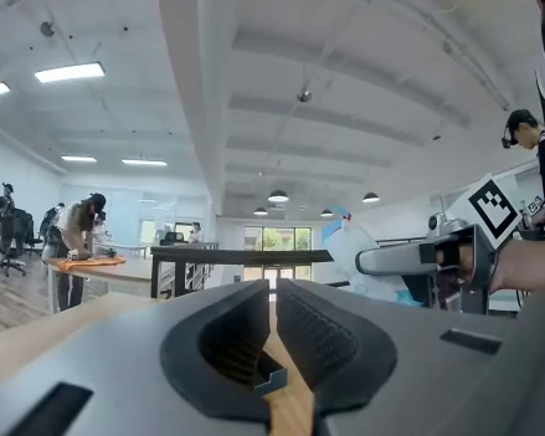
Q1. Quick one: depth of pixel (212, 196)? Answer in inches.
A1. 192.1 in.

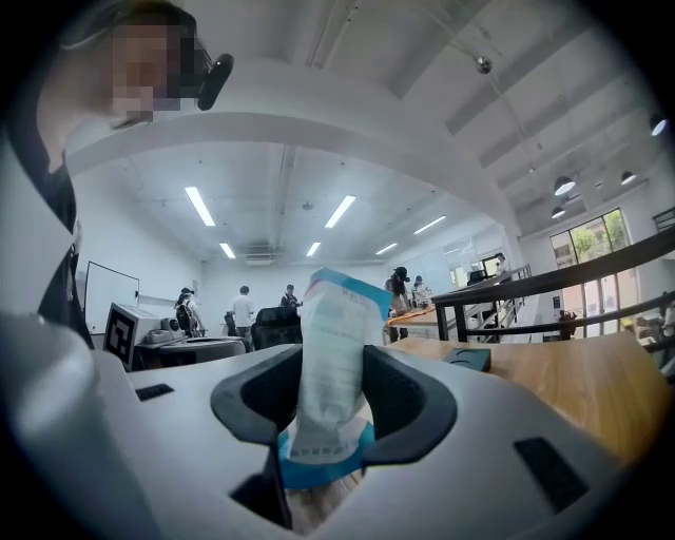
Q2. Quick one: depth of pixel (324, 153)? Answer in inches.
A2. 104.4 in.

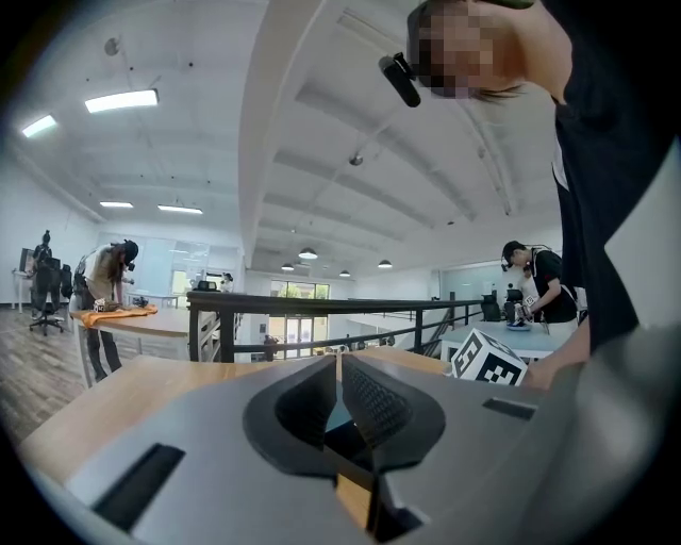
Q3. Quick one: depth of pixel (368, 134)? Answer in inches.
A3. 83.3 in.

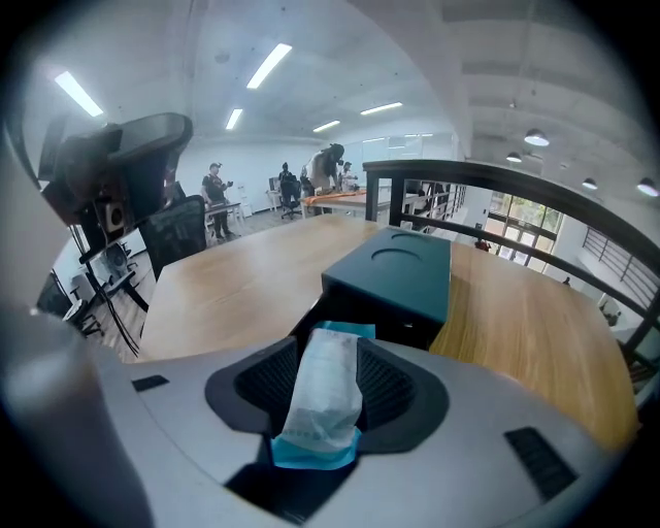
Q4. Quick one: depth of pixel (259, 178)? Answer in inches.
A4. 208.8 in.

